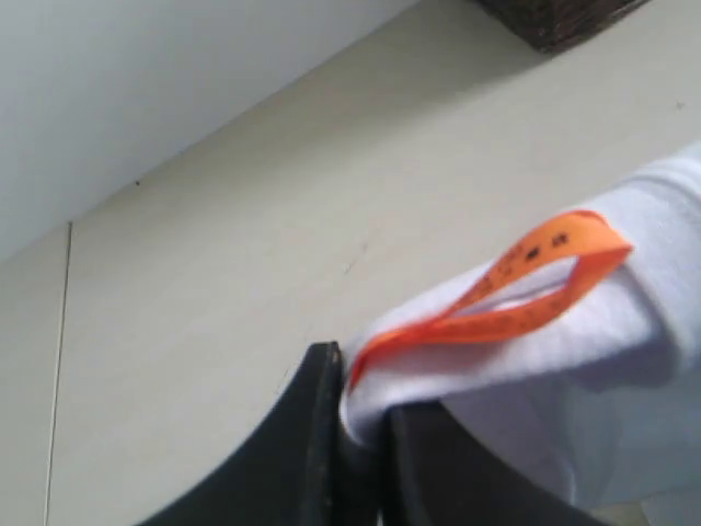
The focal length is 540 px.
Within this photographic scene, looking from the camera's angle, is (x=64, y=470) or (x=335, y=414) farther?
(x=64, y=470)

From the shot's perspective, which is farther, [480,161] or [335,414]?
[480,161]

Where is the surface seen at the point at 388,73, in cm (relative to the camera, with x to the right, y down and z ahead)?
(5.0, -20.6, 67.6)

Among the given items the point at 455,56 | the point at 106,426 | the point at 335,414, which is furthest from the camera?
the point at 455,56

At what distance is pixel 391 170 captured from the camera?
57.1cm

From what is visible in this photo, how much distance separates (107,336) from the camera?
0.616 metres

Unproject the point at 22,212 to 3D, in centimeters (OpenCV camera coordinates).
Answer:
(-46.6, -3.8, 77.8)

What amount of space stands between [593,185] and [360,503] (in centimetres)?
42.0

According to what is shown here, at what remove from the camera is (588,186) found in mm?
454

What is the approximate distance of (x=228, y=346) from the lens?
52.8 centimetres

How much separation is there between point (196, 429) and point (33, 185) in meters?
0.471

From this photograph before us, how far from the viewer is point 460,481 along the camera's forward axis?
0.219 feet

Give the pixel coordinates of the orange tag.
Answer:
[514, 290]

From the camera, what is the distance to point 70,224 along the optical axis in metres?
0.806

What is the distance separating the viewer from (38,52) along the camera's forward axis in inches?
25.27

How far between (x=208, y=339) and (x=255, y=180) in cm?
21.4

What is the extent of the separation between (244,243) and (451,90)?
28.8 centimetres

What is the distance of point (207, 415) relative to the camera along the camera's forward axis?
49.0 cm
